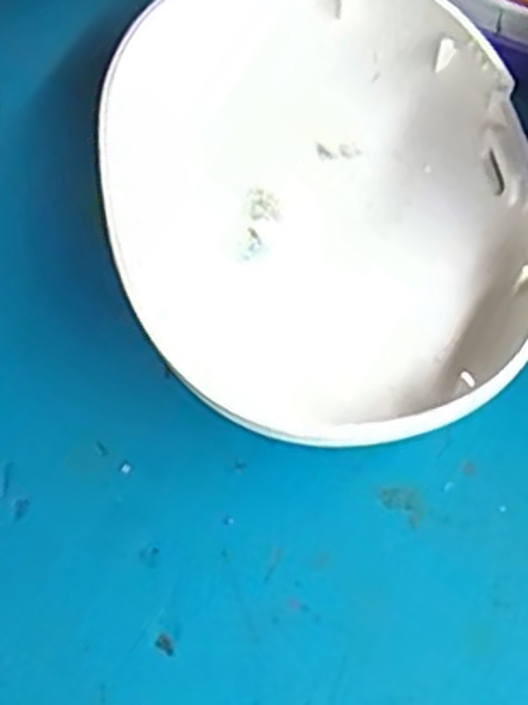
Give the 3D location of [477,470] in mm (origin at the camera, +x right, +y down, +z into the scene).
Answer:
(31, 17, 140)

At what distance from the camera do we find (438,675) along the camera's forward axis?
128 millimetres

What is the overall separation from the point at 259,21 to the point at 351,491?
82 mm

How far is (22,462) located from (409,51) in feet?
0.305

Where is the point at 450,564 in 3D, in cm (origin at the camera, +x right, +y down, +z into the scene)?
(2.6, 2.9, 13.5)

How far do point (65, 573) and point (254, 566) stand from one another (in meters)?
0.025

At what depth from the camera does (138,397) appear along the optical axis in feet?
0.462

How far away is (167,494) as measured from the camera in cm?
13.9

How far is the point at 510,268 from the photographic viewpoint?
5.79 inches

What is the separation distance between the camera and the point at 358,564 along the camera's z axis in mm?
135

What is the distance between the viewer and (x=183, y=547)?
0.136 metres

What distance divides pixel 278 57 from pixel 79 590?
0.304 ft

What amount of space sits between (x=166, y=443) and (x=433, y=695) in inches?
1.93

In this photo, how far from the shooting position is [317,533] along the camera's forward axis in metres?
0.136

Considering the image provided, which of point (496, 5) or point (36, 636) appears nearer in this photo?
point (36, 636)

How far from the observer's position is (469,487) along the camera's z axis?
13.9 centimetres

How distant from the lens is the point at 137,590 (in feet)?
0.439

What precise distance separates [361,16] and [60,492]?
95 mm

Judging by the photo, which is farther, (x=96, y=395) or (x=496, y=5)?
(x=496, y=5)

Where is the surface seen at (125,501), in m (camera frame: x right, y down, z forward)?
(-0.019, 0.021, 0.139)
